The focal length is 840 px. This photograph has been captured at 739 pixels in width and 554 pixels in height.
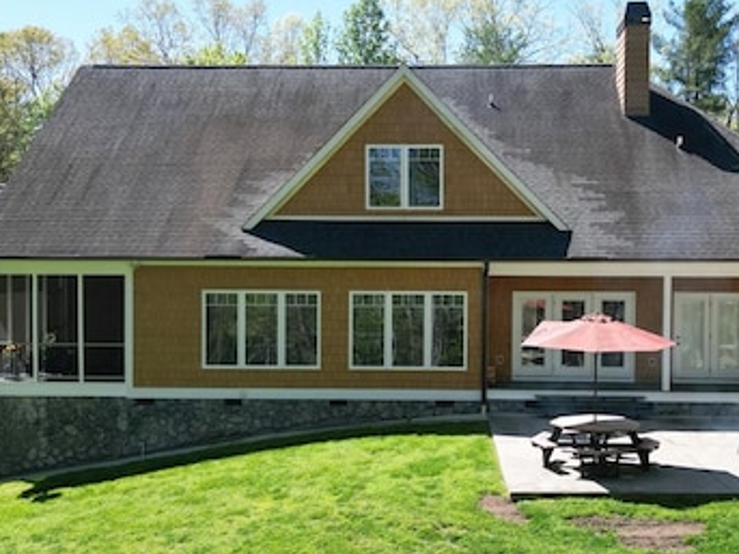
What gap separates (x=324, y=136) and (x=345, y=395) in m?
6.97

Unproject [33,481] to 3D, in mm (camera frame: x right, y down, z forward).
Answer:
(-6061, 3721, 15631)

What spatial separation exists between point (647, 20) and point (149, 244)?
1283 centimetres

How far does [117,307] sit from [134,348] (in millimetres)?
2327

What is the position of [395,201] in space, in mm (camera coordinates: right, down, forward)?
(553, -1546, 17391)

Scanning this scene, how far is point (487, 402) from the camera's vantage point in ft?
53.2

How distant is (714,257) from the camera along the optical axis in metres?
15.9

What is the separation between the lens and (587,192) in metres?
18.2

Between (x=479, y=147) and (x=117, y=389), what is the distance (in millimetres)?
8650

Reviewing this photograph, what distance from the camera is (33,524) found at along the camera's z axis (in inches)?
470

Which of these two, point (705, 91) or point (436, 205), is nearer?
point (436, 205)

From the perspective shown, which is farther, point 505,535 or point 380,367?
point 380,367

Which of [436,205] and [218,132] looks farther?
[218,132]

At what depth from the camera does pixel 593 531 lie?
915 centimetres

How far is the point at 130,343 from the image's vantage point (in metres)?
17.0

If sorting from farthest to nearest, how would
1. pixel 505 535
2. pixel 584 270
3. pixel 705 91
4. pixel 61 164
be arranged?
pixel 705 91
pixel 61 164
pixel 584 270
pixel 505 535

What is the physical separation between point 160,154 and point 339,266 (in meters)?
6.14

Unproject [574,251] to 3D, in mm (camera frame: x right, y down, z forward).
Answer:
(4026, -508, 16286)

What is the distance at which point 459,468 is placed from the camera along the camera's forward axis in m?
11.7

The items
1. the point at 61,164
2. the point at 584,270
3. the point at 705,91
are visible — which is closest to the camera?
the point at 584,270

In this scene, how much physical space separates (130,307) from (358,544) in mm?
9368

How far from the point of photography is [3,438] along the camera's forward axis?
1713 cm

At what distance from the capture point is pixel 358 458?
508 inches
